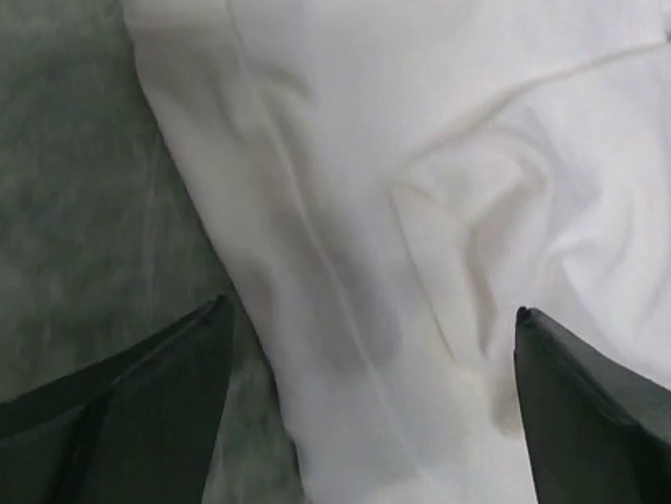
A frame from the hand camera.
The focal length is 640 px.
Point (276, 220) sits 183 millimeters from the camera.
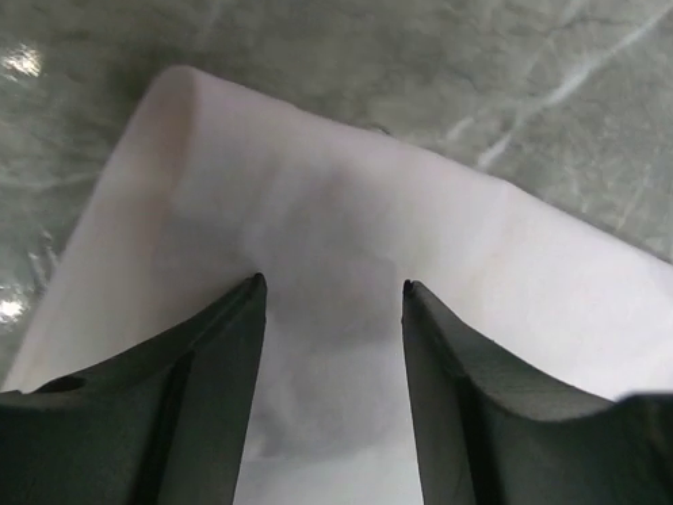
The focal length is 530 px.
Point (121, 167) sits 133 millimeters from the camera.
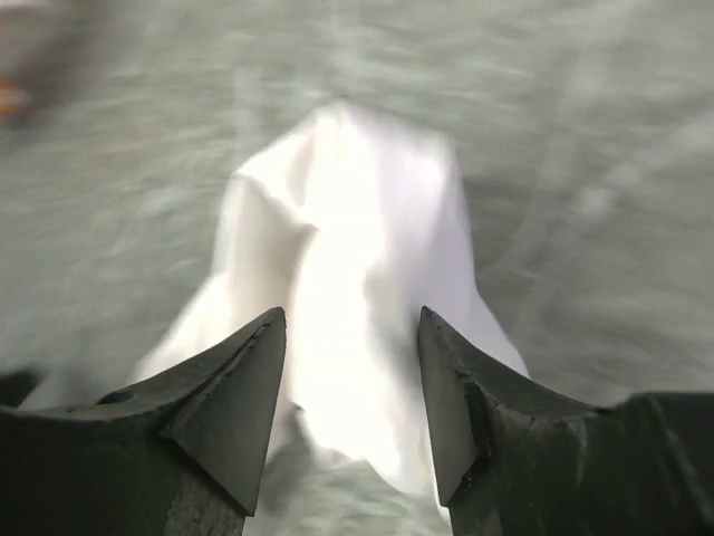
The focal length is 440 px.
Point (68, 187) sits 476 millimeters from the camera.
